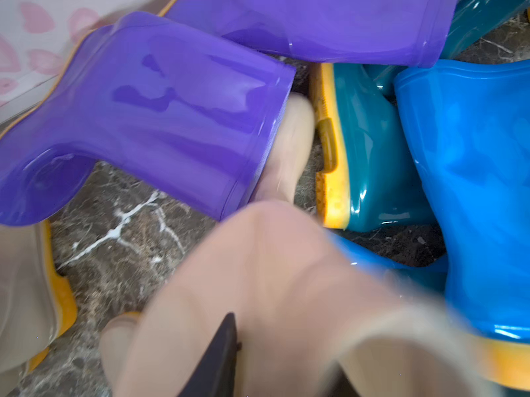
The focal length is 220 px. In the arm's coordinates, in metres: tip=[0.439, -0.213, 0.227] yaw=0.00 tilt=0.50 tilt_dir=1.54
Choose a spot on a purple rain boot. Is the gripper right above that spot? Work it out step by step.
Purple rain boot: at (166, 101)
Where the gripper would land: (265, 242)
Gap right in the picture ≈ -0.097 m
Gap up in the picture ≈ 0.143 m
Picture right, in the arm's axes = (cos(yaw), sin(yaw)) = (cos(0.00), sin(0.00)) = (1.000, 0.000)
Picture up, in the arm's axes = (-sin(yaw), cos(yaw)) = (0.000, 1.000)
Move = gap right × picture right + gap up × picture up = -0.097 × (1.000, 0.000) + 0.143 × (0.000, 1.000) = (-0.097, 0.143) m
New position = tip + move = (0.439, -0.213) + (-0.097, 0.143) = (0.342, -0.070) m
Length of the move = √((-0.097)² + 0.143²) = 0.173 m
Lined up (within 0.02 m)? 0.173 ≥ 0.02, so no
